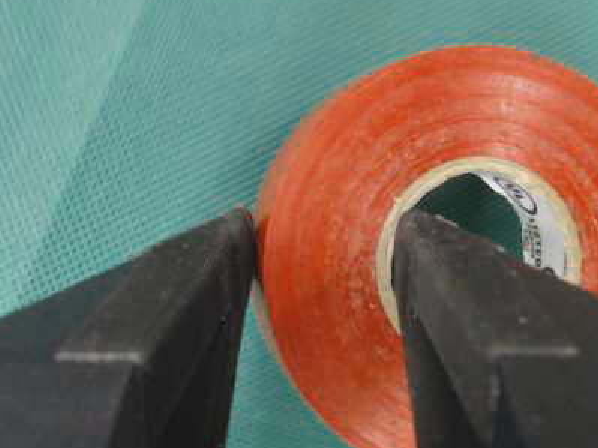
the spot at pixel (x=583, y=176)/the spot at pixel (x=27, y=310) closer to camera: The spot at pixel (x=27, y=310).
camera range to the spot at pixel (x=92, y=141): 17.4cm.
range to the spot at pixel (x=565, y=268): 16.6cm.
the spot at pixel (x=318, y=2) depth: 18.2cm.
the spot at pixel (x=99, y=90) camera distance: 17.4cm.
